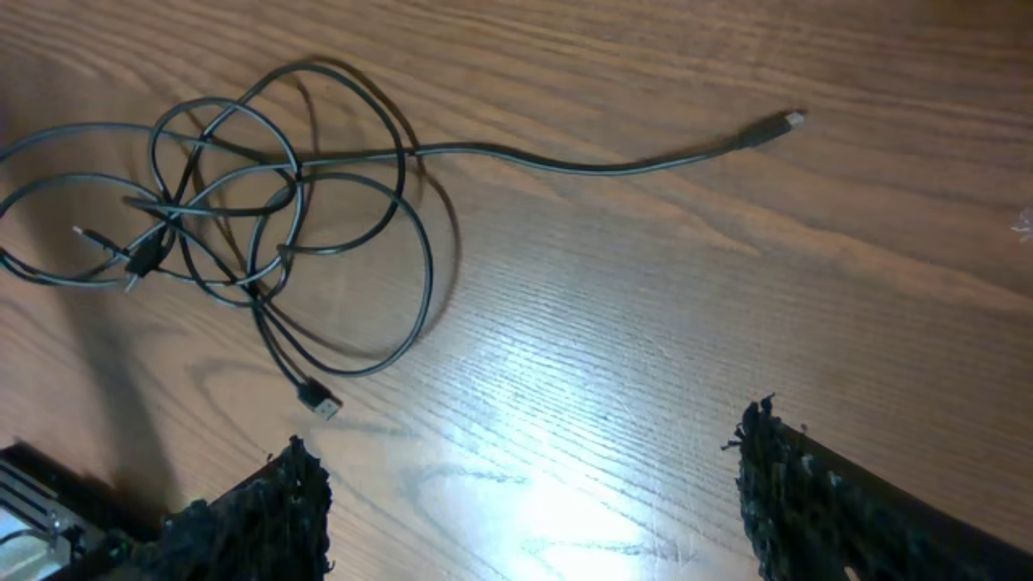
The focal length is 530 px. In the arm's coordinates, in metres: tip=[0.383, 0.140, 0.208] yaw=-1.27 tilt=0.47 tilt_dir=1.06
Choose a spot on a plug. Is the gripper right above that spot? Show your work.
Plug: at (317, 397)
Going straight down, the gripper lands at: (640, 315)
Offset right in the picture ~ -0.235 m
Offset up in the picture ~ -0.075 m
Picture right, in the arm's axes = (cos(yaw), sin(yaw)) = (cos(-1.27), sin(-1.27)) = (0.296, -0.955)
Picture up, in the arm's axes = (-sin(yaw), cos(yaw)) = (0.955, 0.296)
Move = offset right * picture right + offset up * picture up = -0.235 * (0.296, -0.955) + (-0.075) * (0.955, 0.296) = (-0.141, 0.202) m
New position = tip + move = (0.383, 0.140) + (-0.141, 0.202) = (0.242, 0.342) m
Distance to move = sqrt((-0.141)**2 + 0.202**2) = 0.246 m
Lined up (within 0.02 m)? 0.246 >= 0.02, so no
